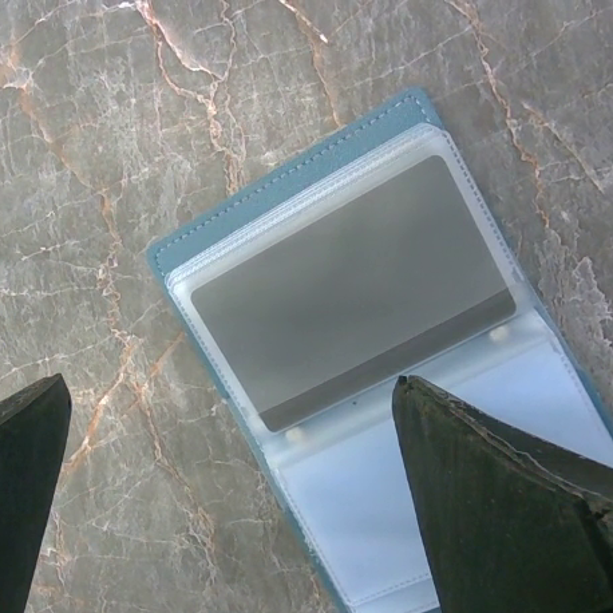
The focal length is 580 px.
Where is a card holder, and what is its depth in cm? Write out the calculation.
Location: (343, 280)
Edge pixels: (256, 455), (536, 298)
Size in the image = √((536 - 256)² + (455 - 298)²) = 321 px
Physical size ≈ 10.0 cm
Depth = focal length × physical size / size in the image = 580 × 10.0 / 321 = 18.1 cm
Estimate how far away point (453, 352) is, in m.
0.18
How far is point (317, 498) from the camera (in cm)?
18.7
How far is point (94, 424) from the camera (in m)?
0.21
